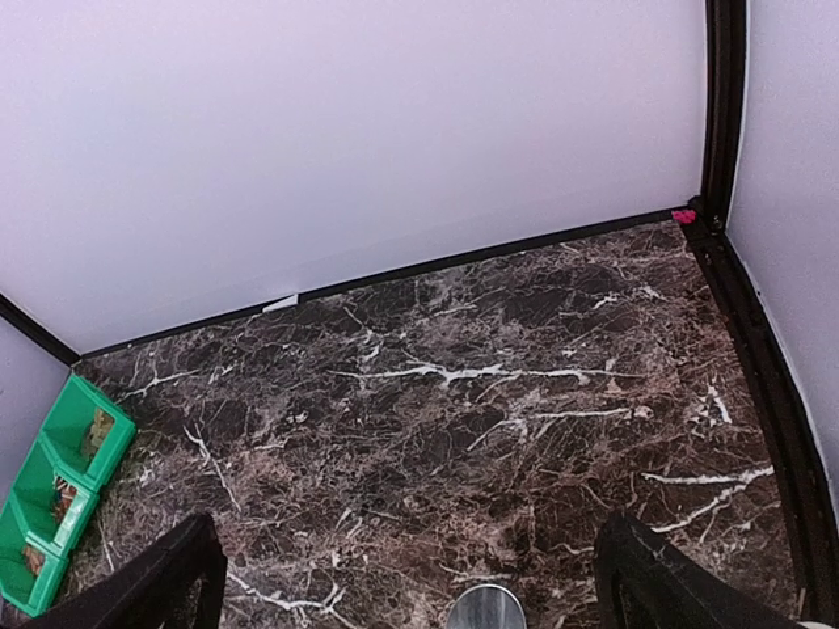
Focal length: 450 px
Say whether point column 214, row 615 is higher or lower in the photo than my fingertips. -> Lower
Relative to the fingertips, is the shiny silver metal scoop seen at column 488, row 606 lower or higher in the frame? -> Lower
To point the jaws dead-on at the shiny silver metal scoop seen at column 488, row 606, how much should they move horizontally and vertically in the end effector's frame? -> Right: 2.1 inches; down: 7.5 inches
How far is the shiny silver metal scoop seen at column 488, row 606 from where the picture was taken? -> 9.7 inches
